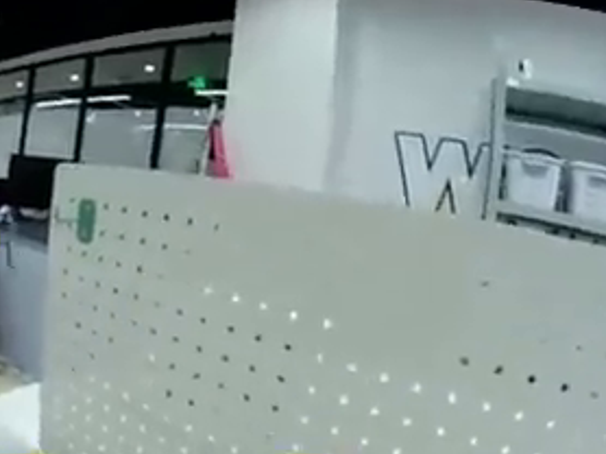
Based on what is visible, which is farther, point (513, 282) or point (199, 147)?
point (199, 147)

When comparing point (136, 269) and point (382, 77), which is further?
point (382, 77)

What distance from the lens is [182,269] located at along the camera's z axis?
374 mm

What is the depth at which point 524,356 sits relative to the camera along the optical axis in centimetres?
27.1

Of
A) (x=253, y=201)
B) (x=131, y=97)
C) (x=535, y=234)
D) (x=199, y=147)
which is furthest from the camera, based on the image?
(x=131, y=97)

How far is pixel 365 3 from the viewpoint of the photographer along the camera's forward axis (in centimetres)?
282.3

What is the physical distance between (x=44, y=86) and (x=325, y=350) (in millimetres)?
5241

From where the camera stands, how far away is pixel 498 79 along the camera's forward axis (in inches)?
75.34

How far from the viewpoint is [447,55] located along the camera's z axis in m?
2.64

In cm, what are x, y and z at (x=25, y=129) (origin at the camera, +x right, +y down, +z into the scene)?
(-306.0, -115.5, 442.0)

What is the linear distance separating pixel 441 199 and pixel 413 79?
742mm

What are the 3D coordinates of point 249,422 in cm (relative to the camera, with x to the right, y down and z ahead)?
(-3.7, 15.7, 34.8)

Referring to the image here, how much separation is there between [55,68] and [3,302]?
3343 mm

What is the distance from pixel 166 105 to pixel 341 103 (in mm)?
1900

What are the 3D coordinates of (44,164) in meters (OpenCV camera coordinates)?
(-1.673, -0.433, 2.666)

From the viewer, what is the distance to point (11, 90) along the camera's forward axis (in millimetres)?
4462

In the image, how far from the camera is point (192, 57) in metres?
3.86

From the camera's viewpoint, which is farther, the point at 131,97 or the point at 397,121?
the point at 131,97

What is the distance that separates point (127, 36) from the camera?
4062 millimetres

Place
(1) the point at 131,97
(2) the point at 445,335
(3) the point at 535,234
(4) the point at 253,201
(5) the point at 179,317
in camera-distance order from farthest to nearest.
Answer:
1. (1) the point at 131,97
2. (5) the point at 179,317
3. (4) the point at 253,201
4. (2) the point at 445,335
5. (3) the point at 535,234

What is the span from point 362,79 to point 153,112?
209.3 centimetres

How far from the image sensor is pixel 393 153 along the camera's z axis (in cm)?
277.2

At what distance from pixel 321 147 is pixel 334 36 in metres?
0.69
